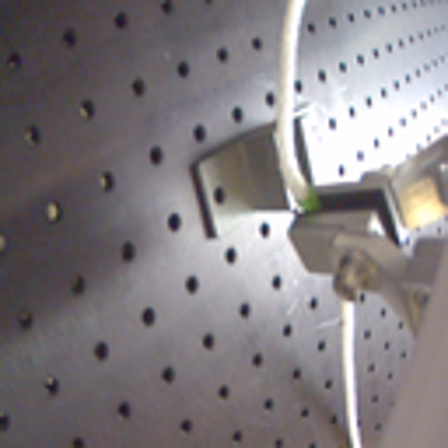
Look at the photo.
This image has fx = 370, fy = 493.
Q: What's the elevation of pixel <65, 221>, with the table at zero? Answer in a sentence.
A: Its height is 0.000 metres.
